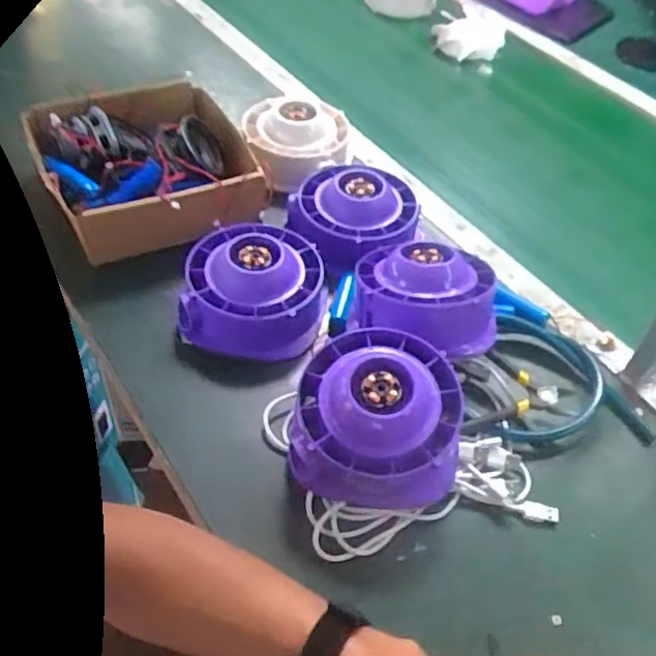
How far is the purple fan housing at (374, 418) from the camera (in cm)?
53.7
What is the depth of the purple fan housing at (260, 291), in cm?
64.5
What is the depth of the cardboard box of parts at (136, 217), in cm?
74.4
